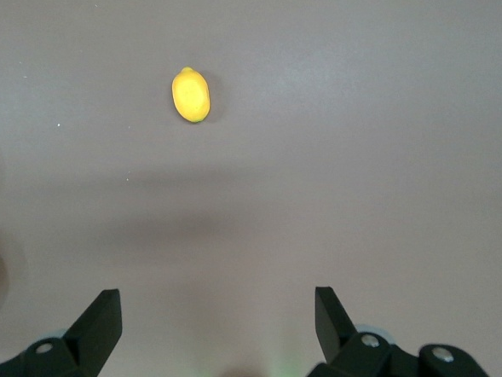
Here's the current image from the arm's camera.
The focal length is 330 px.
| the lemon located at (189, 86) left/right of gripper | left |
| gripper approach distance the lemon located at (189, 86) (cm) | 39.0 |
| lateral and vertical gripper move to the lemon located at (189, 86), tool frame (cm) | left: 6.7 / up: 15.6 |
